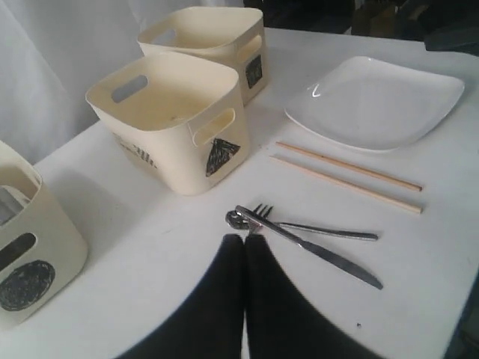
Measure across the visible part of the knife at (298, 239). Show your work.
Actual size ≈ 20.6 cm
Endpoints: (236, 206), (382, 284)
Apparent size = √((382 - 236)² + (284 - 206)²) = 166 px
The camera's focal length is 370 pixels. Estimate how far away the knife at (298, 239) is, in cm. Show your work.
Distance from the camera = focal length · actual size / apparent size = 370 · 20.6 / 166 = 45.9 cm
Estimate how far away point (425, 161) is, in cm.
52.5
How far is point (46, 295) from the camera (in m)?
0.481
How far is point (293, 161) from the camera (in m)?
0.588
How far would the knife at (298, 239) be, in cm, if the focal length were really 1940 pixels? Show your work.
Distance from the camera = focal length · actual size / apparent size = 1940 · 20.6 / 166 = 240.7 cm
